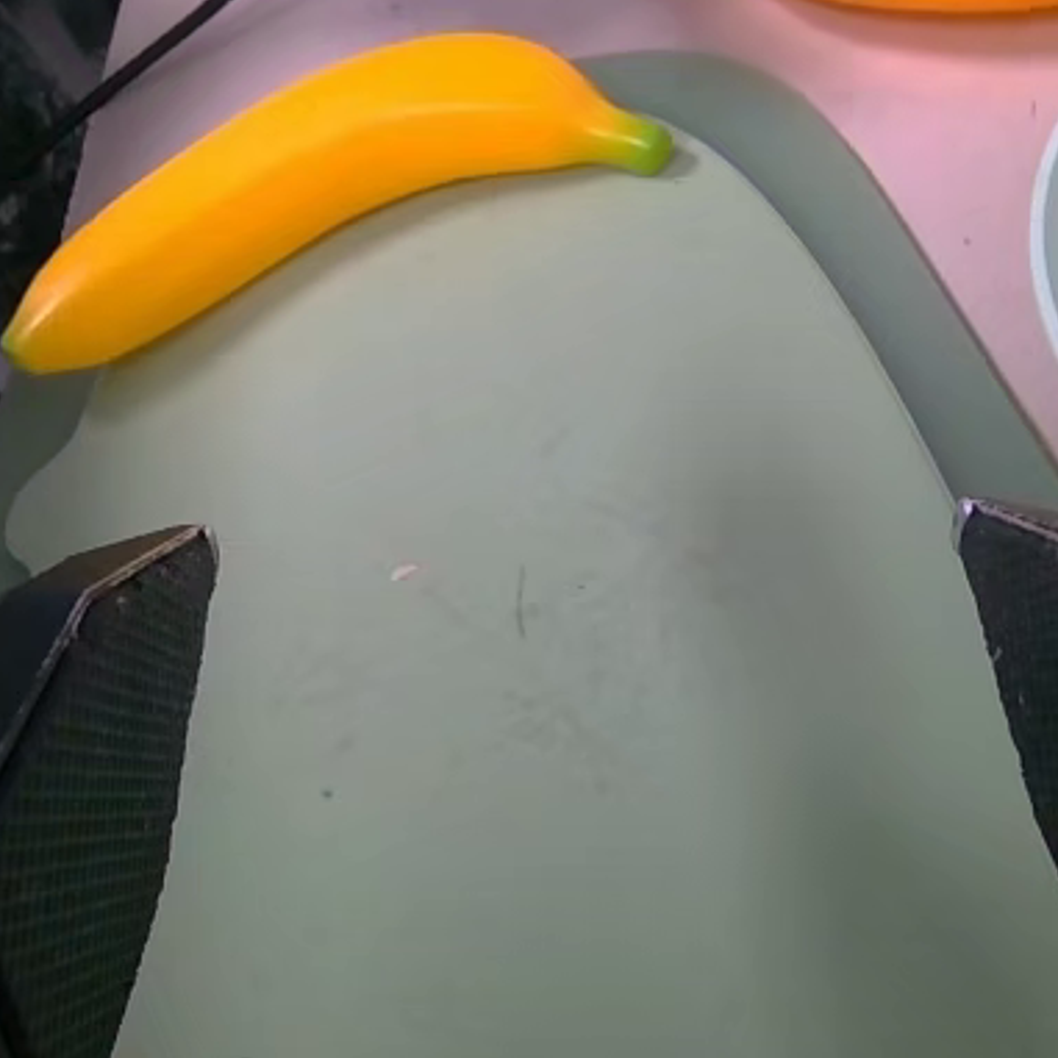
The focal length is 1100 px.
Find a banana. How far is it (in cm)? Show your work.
Location: (420, 115)
Endpoints: (37, 276), (589, 85)
Apparent span = √((589 - 37)² + (276 - 85)²) = 584 px
True span ≈ 13.5 cm
Depth = focal length × true span / apparent span = 1100 × 13.5 / 584 = 25.4 cm
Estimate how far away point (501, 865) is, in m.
0.165
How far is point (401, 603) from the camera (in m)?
0.202
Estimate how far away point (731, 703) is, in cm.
16.8
